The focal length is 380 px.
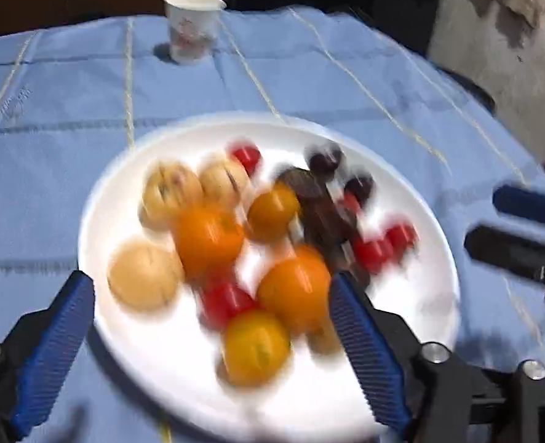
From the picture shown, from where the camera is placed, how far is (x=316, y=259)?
0.707 ft

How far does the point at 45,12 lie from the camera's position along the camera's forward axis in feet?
3.038

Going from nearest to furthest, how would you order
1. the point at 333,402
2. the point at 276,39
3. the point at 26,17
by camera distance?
the point at 333,402 < the point at 276,39 < the point at 26,17

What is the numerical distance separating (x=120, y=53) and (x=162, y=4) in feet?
2.777

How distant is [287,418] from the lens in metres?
0.178

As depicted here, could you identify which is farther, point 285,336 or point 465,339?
point 465,339

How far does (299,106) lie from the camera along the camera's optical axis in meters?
0.427

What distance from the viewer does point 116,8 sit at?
3.391ft

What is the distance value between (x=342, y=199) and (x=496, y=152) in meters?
0.314

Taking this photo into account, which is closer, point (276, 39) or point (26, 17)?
point (276, 39)

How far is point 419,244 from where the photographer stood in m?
0.284

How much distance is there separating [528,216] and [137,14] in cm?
128.1

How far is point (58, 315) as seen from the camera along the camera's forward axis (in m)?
0.084

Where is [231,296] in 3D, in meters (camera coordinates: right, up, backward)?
(-0.022, -0.042, -0.207)

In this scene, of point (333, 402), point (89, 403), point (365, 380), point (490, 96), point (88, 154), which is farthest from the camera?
point (490, 96)

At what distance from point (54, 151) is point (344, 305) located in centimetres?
30.0

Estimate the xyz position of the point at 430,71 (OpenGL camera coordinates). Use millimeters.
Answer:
(280, 245, -571)

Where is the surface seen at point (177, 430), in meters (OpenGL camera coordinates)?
(-0.047, -0.116, -0.180)

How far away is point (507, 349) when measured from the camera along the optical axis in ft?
0.830

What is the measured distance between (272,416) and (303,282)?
0.074 m

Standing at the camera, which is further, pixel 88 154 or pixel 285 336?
pixel 88 154

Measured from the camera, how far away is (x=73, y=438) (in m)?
0.160

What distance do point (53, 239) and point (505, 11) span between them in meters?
1.769
